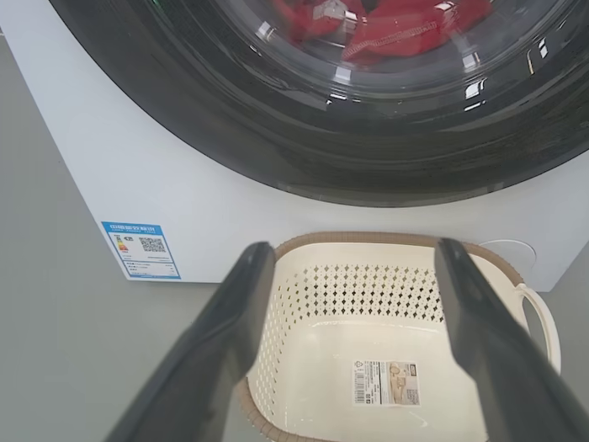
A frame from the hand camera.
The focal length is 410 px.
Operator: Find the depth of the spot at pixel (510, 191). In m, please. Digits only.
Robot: 0.402
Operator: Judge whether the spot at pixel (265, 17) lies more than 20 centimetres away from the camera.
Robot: yep
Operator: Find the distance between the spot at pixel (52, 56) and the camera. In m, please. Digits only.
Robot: 0.349
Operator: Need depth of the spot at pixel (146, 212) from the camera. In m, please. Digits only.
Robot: 0.468
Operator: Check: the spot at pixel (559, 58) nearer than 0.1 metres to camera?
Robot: nope
